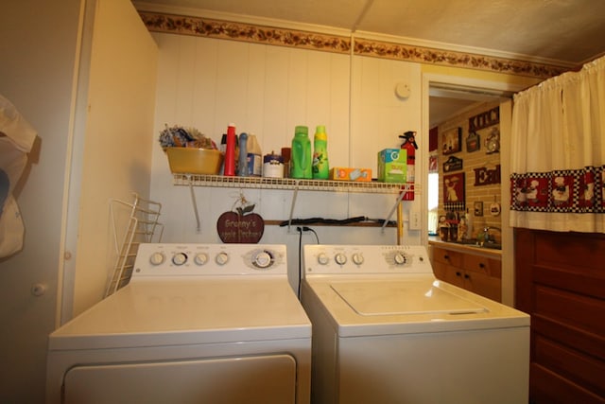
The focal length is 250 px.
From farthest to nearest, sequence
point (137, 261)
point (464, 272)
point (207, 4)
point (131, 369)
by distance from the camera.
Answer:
point (464, 272) > point (207, 4) > point (137, 261) > point (131, 369)

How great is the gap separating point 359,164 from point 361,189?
7.3 inches

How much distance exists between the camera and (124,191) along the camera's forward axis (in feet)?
3.98

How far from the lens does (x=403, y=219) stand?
5.63ft

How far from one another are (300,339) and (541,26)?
2.29 m

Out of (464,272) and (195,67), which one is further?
(464,272)

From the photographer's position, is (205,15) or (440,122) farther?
(440,122)

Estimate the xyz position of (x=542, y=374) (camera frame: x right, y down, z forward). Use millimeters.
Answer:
(1563, 1122, 1630)

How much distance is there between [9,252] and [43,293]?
0.17 meters

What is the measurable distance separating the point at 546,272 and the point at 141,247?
2411 mm

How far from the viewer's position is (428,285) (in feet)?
4.06

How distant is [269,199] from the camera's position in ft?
5.23

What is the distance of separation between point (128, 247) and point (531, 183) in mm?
2437

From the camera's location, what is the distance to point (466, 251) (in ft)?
8.17

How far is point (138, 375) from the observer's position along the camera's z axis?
25.6 inches

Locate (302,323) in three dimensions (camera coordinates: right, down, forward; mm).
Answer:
(1, 359, 742)

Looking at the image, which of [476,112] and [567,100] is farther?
[476,112]

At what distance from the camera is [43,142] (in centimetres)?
88

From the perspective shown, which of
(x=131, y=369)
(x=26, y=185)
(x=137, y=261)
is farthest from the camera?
(x=137, y=261)

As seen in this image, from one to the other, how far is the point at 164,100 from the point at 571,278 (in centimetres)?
271

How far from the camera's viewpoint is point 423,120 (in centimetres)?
178

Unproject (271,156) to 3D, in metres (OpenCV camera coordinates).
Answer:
(-0.16, -0.24, 1.31)

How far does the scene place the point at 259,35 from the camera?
1.62m
